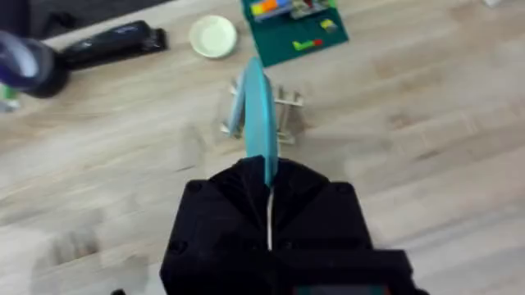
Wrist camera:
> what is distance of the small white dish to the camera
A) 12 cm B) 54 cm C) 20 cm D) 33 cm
B) 54 cm
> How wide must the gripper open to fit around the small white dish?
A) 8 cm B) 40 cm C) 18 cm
A) 8 cm
